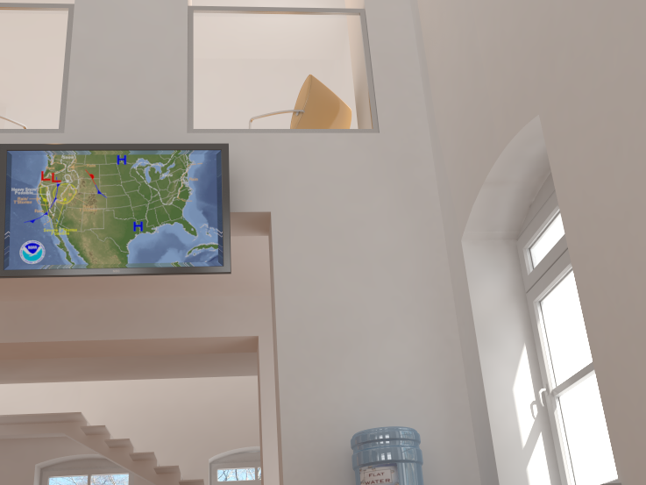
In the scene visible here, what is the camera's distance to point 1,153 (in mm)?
4680

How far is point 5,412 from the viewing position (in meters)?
10.5

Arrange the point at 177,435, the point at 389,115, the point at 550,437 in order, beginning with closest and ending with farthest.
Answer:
1. the point at 550,437
2. the point at 389,115
3. the point at 177,435

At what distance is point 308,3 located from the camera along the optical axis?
874 centimetres

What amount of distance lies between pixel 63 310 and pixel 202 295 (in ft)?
4.17

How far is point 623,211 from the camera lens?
281 cm

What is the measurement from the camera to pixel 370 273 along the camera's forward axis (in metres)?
4.89

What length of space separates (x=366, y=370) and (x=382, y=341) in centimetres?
21

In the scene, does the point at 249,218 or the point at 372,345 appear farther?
the point at 249,218

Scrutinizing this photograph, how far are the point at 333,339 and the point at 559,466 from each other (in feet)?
4.73

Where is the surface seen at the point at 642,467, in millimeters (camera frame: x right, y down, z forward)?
(1103, 777, 2695)

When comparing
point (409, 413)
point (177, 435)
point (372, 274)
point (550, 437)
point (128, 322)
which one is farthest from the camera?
point (177, 435)

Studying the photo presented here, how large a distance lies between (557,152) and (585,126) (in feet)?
0.88

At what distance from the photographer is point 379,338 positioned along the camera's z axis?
15.4 feet

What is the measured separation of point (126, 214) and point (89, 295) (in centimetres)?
264

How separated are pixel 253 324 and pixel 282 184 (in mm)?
2455

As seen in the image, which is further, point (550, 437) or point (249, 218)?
point (249, 218)

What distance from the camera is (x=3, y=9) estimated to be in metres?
5.50

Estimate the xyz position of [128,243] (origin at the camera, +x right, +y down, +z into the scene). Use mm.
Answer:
(-1178, 6, 4682)

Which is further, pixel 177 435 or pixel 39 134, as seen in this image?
pixel 177 435

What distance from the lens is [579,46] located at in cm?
314

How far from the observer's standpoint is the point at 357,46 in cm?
569

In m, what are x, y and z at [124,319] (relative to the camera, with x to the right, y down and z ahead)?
(-1.84, 0.71, 7.12)
